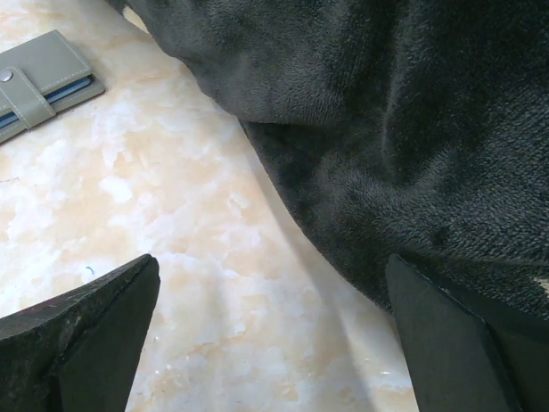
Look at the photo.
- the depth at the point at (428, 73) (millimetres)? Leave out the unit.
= 120
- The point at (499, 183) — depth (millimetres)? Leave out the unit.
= 116
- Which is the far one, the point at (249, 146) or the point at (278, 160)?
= point at (249, 146)
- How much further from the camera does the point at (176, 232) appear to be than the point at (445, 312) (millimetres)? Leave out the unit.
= 140
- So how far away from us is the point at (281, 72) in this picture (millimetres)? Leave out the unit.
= 176
